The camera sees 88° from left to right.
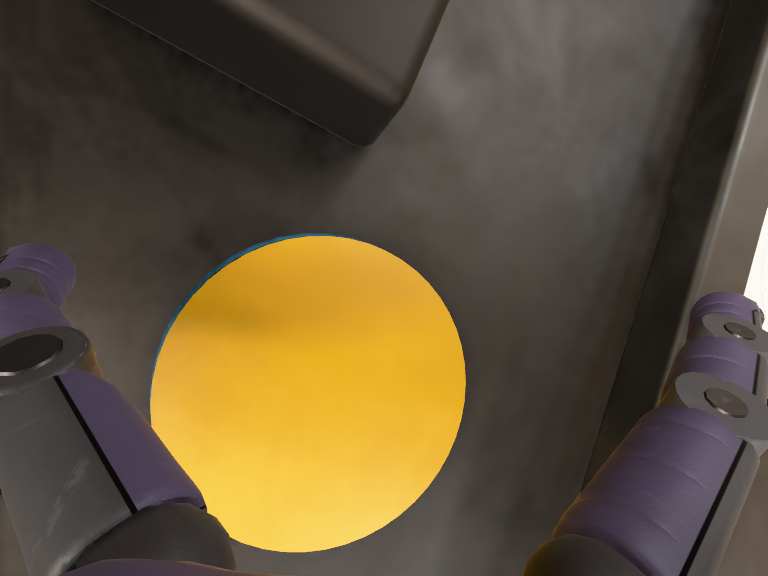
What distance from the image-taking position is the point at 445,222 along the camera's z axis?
187 mm

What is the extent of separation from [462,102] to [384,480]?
0.555ft

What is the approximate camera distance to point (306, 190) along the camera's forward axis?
0.167 m

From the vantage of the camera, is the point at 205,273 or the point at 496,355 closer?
the point at 205,273

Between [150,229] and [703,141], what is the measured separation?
0.871 feet

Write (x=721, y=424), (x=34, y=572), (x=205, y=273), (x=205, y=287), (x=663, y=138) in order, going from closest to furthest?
(x=34, y=572) → (x=721, y=424) → (x=205, y=287) → (x=205, y=273) → (x=663, y=138)

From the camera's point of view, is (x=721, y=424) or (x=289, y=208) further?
(x=289, y=208)

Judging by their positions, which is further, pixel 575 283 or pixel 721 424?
pixel 575 283

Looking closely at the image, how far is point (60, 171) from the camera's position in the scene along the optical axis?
0.140 meters

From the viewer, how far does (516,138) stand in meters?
0.199

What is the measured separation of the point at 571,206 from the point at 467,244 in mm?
66

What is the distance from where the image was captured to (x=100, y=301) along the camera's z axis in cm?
14.3

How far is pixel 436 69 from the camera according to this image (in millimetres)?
186

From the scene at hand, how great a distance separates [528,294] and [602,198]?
0.235 ft

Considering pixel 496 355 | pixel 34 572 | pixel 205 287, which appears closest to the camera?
pixel 34 572

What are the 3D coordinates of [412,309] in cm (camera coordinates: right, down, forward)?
(1.0, 0.8, 14.3)

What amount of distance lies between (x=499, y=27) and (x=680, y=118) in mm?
128

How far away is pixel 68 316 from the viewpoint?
14.0cm

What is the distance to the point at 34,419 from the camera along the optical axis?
63 millimetres

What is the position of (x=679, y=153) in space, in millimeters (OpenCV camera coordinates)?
(176, -80, 235)

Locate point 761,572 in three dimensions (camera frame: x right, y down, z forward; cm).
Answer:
(24.1, 18.2, 25.3)

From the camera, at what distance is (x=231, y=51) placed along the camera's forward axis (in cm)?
13.5

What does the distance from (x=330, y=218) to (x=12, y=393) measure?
0.120 meters
